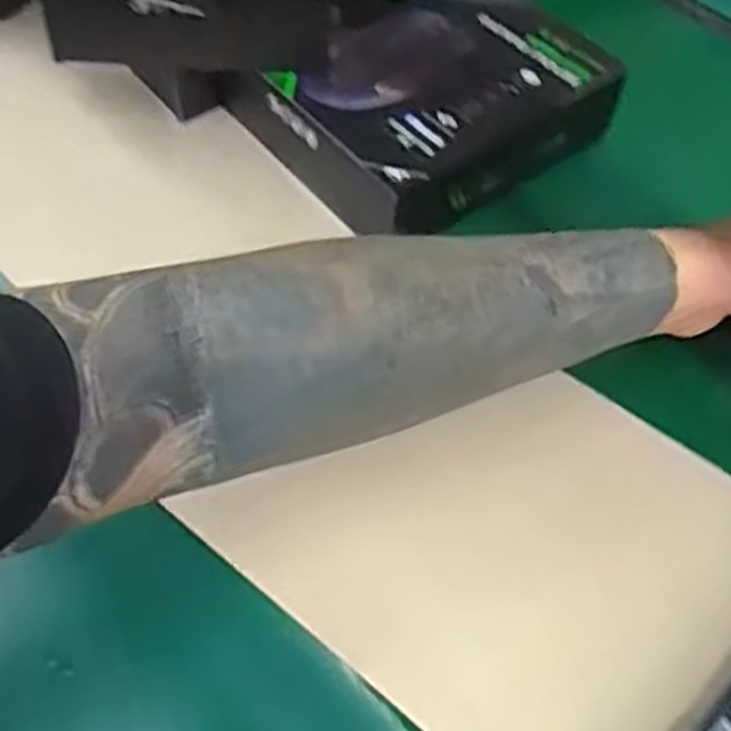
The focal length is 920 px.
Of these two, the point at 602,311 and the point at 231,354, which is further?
the point at 602,311

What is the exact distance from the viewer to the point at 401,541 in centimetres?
41.1

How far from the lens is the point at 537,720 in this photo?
15.66 inches

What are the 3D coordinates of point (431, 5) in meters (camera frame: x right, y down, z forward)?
(0.040, -0.226, 0.560)

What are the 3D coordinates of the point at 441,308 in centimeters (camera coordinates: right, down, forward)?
(2.7, -2.2, 33.4)

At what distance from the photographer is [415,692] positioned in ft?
1.288

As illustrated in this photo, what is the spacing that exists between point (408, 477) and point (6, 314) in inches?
8.09

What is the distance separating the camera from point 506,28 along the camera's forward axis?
0.548 meters

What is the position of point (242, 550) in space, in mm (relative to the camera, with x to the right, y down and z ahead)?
(-52, 76, 389)

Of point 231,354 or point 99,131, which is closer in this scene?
point 231,354

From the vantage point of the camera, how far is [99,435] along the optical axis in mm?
271

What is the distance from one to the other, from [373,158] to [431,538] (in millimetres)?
195

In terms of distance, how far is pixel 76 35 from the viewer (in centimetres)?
48.0

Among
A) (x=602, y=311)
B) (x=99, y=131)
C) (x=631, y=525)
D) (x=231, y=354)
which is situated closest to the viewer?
(x=231, y=354)

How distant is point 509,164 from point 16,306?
1.049ft

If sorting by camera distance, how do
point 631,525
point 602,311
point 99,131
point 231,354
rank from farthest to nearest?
point 99,131
point 631,525
point 602,311
point 231,354

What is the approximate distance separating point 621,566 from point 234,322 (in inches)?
8.90

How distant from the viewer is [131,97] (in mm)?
573

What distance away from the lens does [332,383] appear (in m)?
0.328

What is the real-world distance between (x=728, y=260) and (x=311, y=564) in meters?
0.219

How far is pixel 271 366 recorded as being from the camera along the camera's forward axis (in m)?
0.313

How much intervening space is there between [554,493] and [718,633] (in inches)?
3.40

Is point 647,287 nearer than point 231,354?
No
